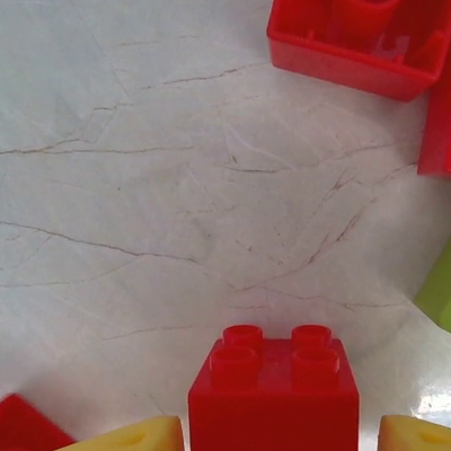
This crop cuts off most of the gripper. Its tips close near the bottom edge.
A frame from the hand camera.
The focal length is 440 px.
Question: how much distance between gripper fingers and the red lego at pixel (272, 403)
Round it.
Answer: 2 centimeters.

